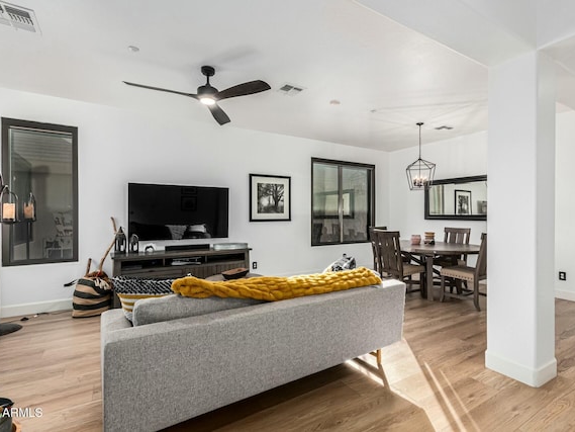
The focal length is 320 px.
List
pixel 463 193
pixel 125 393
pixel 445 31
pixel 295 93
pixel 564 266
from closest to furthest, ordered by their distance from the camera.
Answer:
pixel 125 393 < pixel 445 31 < pixel 295 93 < pixel 564 266 < pixel 463 193

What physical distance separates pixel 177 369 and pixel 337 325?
40.1 inches

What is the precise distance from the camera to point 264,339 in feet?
6.09

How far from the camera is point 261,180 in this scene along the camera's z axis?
18.0 ft

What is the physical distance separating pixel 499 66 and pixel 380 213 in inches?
184

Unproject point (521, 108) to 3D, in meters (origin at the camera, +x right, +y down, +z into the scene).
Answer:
(1.63, -0.74, 2.22)

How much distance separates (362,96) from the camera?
3760 mm

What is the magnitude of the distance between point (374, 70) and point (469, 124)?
265cm

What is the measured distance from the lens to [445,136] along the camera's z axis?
18.3 feet

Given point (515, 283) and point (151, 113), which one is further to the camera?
point (151, 113)

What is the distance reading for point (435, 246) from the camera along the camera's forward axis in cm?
464

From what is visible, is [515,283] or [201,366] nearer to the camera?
[201,366]

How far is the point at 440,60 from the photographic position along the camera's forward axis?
2826 mm

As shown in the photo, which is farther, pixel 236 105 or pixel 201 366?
pixel 236 105

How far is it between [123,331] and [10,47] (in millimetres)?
2769

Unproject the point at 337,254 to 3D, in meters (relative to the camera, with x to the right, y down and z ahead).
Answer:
(0.97, 0.75, 6.31)

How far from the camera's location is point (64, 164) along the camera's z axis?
4126 millimetres

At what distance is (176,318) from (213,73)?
234 cm

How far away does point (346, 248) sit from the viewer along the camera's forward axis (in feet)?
21.1

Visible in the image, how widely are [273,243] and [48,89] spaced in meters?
3.64

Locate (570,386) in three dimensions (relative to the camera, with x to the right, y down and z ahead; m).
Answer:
(1.93, 1.16, 2.17)

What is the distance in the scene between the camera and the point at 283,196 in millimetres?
5721

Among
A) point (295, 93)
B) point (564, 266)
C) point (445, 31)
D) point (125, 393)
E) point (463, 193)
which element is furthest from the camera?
point (463, 193)
